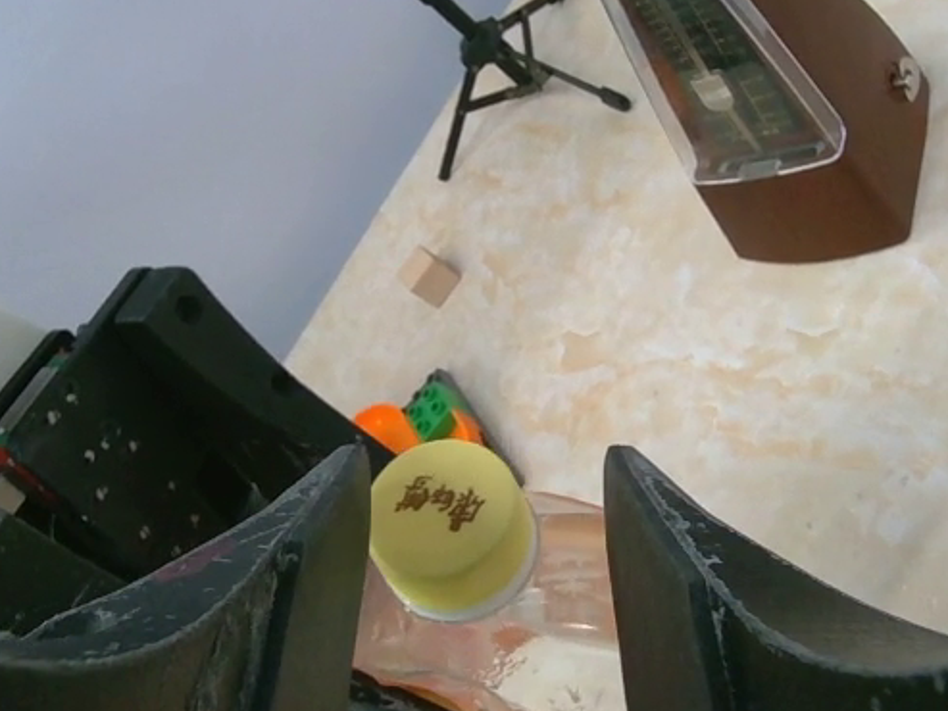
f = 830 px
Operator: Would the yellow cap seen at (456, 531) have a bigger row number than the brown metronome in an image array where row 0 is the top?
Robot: yes
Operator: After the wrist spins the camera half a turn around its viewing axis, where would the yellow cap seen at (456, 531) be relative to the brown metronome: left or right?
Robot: right
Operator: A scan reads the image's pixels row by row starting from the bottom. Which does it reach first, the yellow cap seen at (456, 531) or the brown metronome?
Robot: the yellow cap
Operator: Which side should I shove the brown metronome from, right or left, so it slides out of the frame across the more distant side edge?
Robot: right
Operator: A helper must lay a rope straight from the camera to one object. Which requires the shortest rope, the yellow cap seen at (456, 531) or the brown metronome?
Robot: the yellow cap
